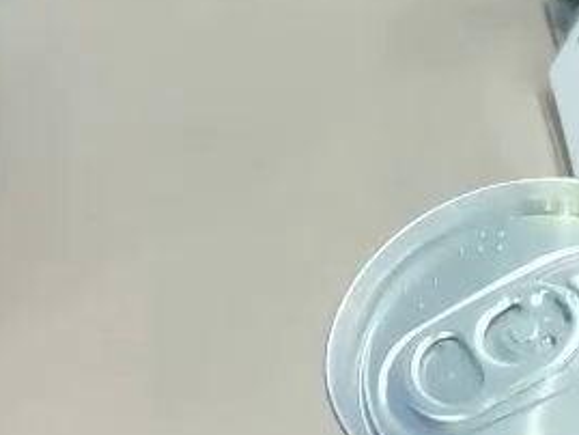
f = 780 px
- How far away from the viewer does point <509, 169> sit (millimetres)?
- 299 millimetres
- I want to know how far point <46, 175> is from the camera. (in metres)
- 0.316 metres
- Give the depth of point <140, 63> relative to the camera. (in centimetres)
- 35.7 centimetres
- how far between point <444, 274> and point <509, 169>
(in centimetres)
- 21.2 centimetres
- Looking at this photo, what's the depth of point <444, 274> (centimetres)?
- 9.9 centimetres
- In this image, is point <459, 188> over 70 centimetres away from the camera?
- no
